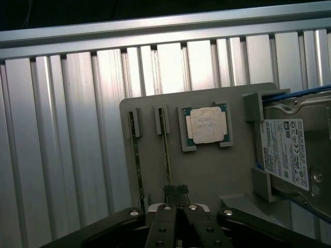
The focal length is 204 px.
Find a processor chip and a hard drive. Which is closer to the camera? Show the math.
Processor chip: pixel (207, 125), depth ~ 24.8 cm
Hard drive: pixel (290, 154), depth ~ 18.9 cm
Compare the depths: 18.9 < 24.8
Answer: hard drive
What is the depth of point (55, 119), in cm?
26.9
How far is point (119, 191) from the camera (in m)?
0.268
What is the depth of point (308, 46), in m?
0.273
